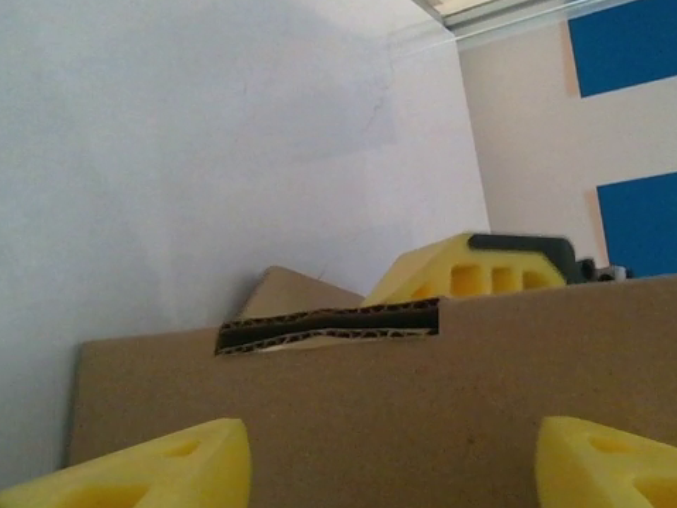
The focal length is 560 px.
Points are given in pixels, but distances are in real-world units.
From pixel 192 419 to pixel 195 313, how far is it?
0.248 ft

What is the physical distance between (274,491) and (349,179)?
0.241 meters

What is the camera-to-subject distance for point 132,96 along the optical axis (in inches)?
7.83

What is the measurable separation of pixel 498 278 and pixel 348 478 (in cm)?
8.7

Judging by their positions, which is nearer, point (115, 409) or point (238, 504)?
point (238, 504)

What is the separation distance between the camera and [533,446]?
104mm

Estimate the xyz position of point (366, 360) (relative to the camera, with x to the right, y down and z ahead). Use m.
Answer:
(0.006, 0.024, 0.125)

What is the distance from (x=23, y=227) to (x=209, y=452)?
0.358 ft

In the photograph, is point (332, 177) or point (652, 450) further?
point (332, 177)

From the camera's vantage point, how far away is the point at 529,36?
667 mm

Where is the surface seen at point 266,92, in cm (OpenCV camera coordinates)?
(-3.5, -7.9, 27.5)

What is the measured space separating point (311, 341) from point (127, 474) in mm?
61

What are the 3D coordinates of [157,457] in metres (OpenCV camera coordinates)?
(-0.025, 0.028, 0.080)

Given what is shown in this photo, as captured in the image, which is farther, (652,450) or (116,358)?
(116,358)

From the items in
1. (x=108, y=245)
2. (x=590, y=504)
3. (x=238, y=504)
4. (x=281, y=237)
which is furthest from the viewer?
(x=281, y=237)

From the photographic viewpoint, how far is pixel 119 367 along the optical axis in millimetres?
157

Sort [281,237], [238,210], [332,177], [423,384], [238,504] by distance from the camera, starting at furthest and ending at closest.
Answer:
[332,177] > [281,237] > [238,210] > [423,384] > [238,504]

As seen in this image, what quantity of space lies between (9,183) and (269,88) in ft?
0.479

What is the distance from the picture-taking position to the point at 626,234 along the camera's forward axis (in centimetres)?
64.9

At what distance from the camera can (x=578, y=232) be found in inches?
26.52

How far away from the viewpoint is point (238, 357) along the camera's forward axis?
140mm

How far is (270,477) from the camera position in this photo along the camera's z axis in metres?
0.125

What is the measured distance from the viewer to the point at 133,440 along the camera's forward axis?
146mm
